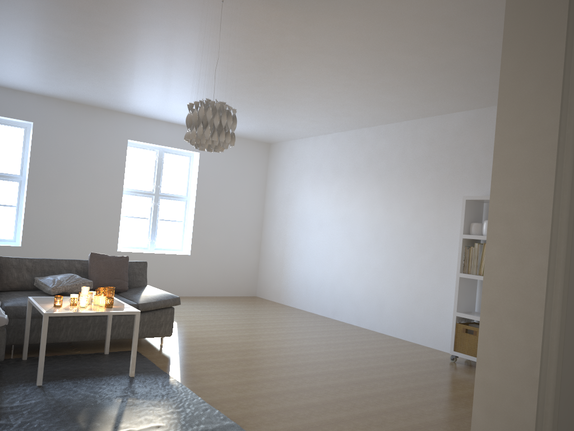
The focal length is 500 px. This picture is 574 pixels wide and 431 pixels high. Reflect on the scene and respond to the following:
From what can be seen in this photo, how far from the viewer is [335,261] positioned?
24.2 ft

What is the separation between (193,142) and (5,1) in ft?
6.46

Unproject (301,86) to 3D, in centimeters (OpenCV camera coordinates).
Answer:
(15, -148, 538)

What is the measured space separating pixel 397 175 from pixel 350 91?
1592mm

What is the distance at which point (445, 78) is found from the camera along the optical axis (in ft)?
15.4

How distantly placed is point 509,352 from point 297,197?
23.8 ft

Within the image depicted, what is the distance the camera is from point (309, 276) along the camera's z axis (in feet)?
25.7

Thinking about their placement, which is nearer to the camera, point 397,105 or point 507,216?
point 507,216

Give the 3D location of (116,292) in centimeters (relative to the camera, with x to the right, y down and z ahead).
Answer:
(-178, 72, 520)

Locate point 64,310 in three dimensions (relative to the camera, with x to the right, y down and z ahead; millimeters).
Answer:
(-1606, 624, 3582)

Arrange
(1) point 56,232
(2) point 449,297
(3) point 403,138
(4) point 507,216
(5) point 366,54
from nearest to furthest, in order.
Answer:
1. (4) point 507,216
2. (5) point 366,54
3. (2) point 449,297
4. (3) point 403,138
5. (1) point 56,232

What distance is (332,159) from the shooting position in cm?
763

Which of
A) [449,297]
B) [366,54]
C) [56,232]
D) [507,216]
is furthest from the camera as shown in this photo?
[56,232]

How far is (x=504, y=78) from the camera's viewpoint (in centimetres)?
114

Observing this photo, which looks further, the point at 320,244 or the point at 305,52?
the point at 320,244

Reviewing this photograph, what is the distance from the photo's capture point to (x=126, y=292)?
201 inches

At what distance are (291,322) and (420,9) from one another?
174 inches

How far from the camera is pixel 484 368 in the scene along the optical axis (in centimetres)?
111

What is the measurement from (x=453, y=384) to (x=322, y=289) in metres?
3.35

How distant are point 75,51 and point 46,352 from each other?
9.39 feet

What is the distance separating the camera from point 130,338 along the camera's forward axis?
460 centimetres

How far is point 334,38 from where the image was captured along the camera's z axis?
13.1 feet
